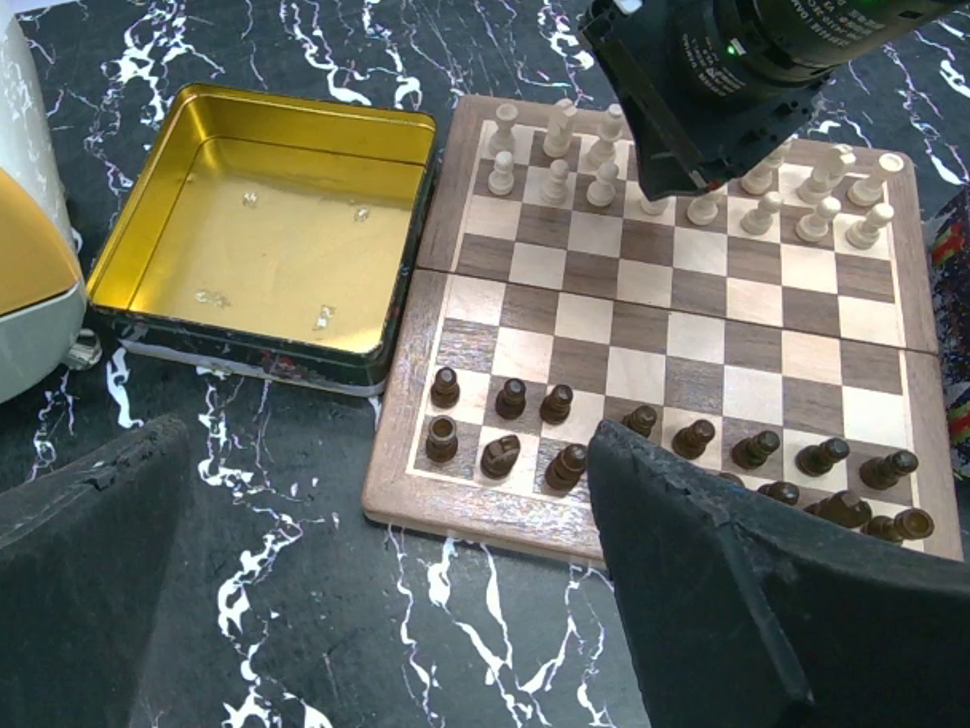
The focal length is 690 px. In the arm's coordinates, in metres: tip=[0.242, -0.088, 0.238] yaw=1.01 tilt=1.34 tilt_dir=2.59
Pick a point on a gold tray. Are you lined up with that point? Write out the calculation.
Gold tray: pixel (262, 237)
Where the gripper would land if it went straight down: (403, 583)
Gap right in the image ≈ -0.091 m
Gap up in the image ≈ 0.212 m
Image right, in the arm's axes = (cos(yaw), sin(yaw)) = (cos(1.01), sin(1.01)) = (0.532, 0.847)
Image up, in the arm's axes = (-sin(yaw), cos(yaw)) = (-0.847, 0.532)
Move = gap right × image right + gap up × image up = -0.091 × (0.532, 0.847) + 0.212 × (-0.847, 0.532) = (-0.228, 0.036) m
Target = tip + move = (0.242, -0.088) + (-0.228, 0.036) = (0.014, -0.052) m
Distance to move = √((-0.228)² + 0.036²) = 0.231 m
Lined up (within 0.02 m)? 0.231 ≥ 0.02, so no
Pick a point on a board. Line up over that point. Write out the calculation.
Board: pixel (760, 332)
Where the gripper would land if it went straight down: (403, 583)
Gap right in the image ≈ 0.197 m
Gap up in the image ≈ 0.126 m
Image right, in the arm's axes = (cos(yaw), sin(yaw)) = (cos(1.01), sin(1.01)) = (0.532, 0.847)
Image up, in the arm's axes = (-sin(yaw), cos(yaw)) = (-0.847, 0.532)
Move = gap right × image right + gap up × image up = 0.197 × (0.532, 0.847) + 0.126 × (-0.847, 0.532) = (-0.002, 0.234) m
Target = tip + move = (0.242, -0.088) + (-0.002, 0.234) = (0.240, 0.146) m
Distance to move = √((-0.002)² + 0.234²) = 0.234 m
Lined up before moving (within 0.02 m)? 0.234 ≥ 0.02, so no
